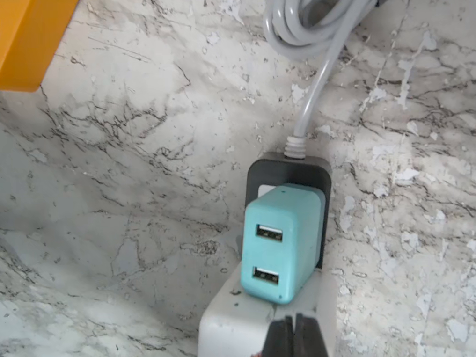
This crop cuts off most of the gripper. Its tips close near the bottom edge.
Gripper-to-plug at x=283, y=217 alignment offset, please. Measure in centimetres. left by 0.1 and up by 0.9
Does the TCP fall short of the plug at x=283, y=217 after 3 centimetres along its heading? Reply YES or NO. YES.
